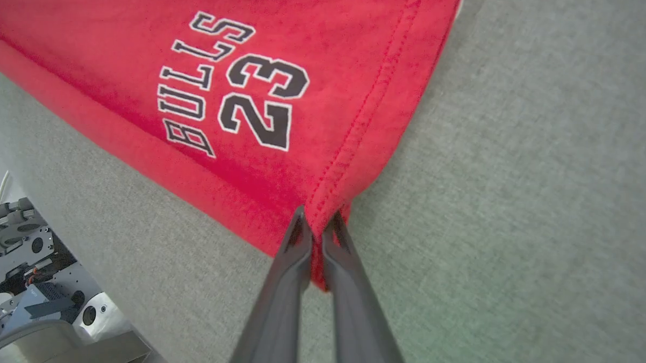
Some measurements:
(1) What depth does the camera see the spot at pixel x=437, y=100 at in inches?
Solution: 4.3 inches or so.
(2) Depth estimate for the red garment at pixel x=324, y=67, please. In inches, please.
Solution: Depth: 4.3 inches.
(3) How far from the spot at pixel x=243, y=127 is the spot at pixel x=437, y=100 in inches?
Solution: That's roughly 3.2 inches.
(4) Straight-line distance, the spot at pixel x=241, y=306 to the red garment at pixel x=324, y=67 in inches?
Solution: I get 4.4 inches.
(5) What's the z-distance of the spot at pixel x=183, y=158 from the camera in inches?
Solution: It's about 4.7 inches away.
(6) How long would a straight line from the spot at pixel x=183, y=158 to the spot at pixel x=420, y=280 be in inches?
Solution: Around 4.5 inches.
(7) How far away does the spot at pixel x=241, y=306 sit from the point where this was shot in inches?
Solution: I'd say 4.7 inches.
(8) What's the spatial distance between the spot at pixel x=538, y=172 and the spot at pixel x=378, y=239 in inches?
Solution: It comes to 2.6 inches.
